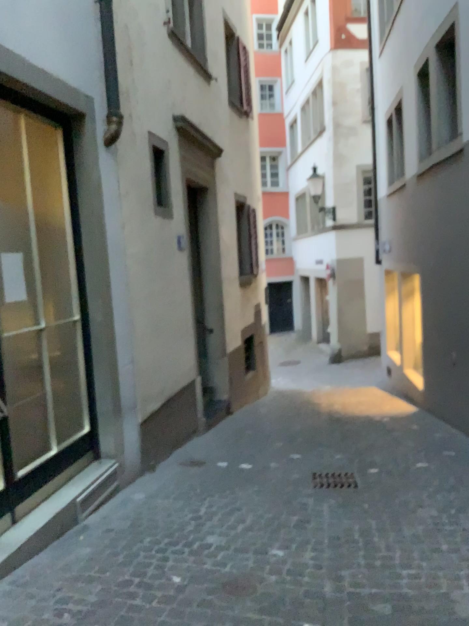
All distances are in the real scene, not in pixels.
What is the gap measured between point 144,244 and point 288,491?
93.2 inches

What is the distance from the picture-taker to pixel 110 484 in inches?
152

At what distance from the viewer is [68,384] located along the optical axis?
375cm

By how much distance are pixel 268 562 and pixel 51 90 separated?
9.95 feet

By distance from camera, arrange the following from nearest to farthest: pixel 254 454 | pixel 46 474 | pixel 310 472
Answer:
1. pixel 46 474
2. pixel 310 472
3. pixel 254 454

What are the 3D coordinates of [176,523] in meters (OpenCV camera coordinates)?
(-0.37, 1.39, 3.37)

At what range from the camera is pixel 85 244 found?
12.8 feet

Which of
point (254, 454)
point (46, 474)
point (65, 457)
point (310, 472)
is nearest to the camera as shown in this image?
point (46, 474)

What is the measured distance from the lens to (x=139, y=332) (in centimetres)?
445

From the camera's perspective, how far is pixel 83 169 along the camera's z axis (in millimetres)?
3852

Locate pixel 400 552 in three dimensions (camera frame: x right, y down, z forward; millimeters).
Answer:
(932, 1373, 2932)

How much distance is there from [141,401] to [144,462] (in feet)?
1.69

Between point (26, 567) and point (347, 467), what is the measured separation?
2.71 metres

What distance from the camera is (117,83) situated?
14.1 ft

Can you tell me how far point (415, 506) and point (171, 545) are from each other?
1.70 meters

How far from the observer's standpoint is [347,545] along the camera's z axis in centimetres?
305

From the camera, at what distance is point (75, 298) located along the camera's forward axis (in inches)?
158

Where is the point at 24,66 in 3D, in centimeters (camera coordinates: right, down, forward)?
(-119, -137, 300)

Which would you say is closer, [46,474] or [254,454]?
[46,474]

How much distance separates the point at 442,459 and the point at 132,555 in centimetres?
290

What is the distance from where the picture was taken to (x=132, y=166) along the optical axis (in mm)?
4453

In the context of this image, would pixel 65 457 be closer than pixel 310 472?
Yes
